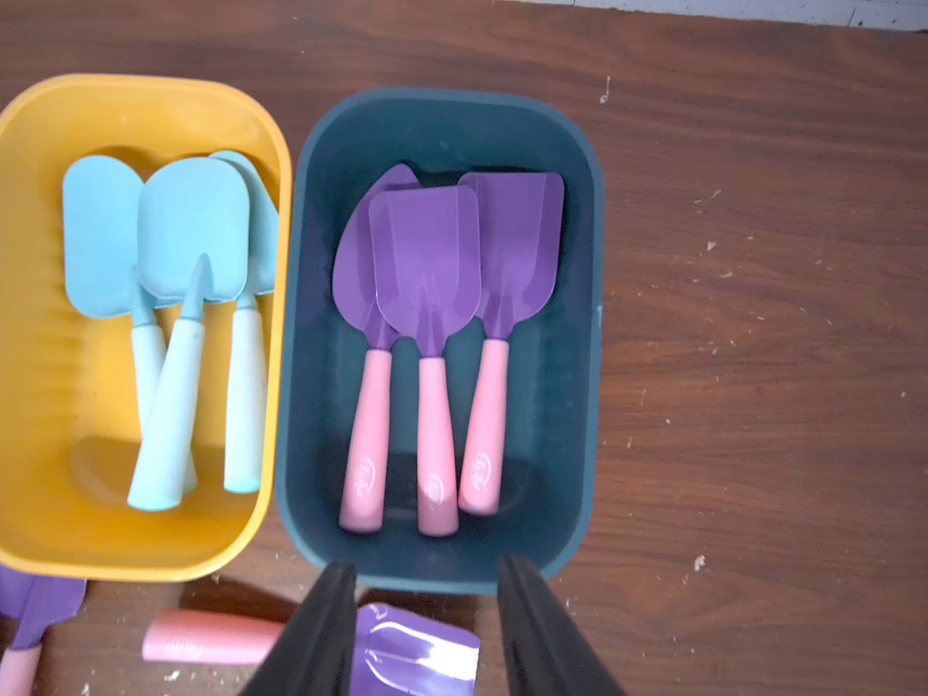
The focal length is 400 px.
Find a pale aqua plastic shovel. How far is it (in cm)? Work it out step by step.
Position in the image: (193, 198)
Edge pixels: (185, 451), (197, 157)
Span in pixels = sqrt((197 - 185)^2 + (451 - 157)^2) = 294 px
Real span: about 16.9 cm
Depth = focal length * real span / span in pixels = 400 * 16.9 / 294 = 23.0 cm
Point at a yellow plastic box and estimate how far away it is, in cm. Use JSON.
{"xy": [47, 427], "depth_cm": 24.4}
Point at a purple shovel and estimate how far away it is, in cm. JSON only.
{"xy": [425, 223], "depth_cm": 25.3}
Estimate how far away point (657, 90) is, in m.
0.29
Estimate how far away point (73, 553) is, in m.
0.21
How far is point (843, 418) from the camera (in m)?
0.28
